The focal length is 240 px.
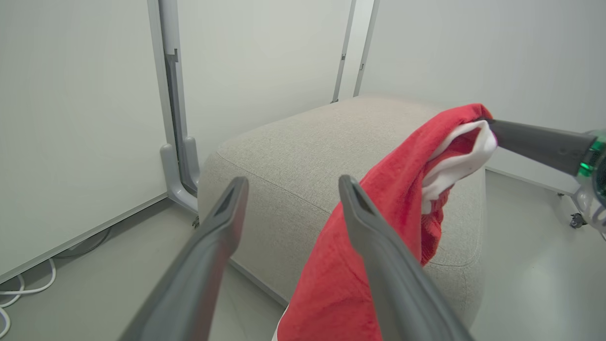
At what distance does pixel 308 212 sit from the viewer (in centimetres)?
38.6

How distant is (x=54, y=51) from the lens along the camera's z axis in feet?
1.39

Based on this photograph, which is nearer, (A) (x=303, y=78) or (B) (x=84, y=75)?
(B) (x=84, y=75)

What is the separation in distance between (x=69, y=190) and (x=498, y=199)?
1.56 m

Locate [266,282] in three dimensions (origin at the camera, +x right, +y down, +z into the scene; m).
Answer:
(-0.072, 0.226, 0.487)

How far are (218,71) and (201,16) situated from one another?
163 mm

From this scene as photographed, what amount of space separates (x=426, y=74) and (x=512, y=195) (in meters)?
0.73

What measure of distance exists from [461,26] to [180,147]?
1.31 metres

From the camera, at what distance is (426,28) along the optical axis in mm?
1151

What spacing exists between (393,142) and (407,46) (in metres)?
0.94

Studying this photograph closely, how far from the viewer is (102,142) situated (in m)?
0.56

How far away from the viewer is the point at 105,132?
554 millimetres

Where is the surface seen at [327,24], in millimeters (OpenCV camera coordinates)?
(126, -732, 1176)

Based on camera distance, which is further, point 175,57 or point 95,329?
point 175,57

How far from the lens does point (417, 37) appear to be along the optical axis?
118.9 centimetres

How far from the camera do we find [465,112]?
16.2 centimetres

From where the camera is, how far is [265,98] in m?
1.01

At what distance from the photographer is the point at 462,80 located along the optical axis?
1148mm

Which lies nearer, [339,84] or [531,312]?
[531,312]

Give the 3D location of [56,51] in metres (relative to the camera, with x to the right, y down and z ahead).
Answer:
(-0.475, -0.230, 0.427)

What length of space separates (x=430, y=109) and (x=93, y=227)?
118.1 cm

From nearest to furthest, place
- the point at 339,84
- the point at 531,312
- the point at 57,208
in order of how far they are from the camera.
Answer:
the point at 57,208, the point at 531,312, the point at 339,84

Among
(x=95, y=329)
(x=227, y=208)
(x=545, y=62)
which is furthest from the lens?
(x=545, y=62)
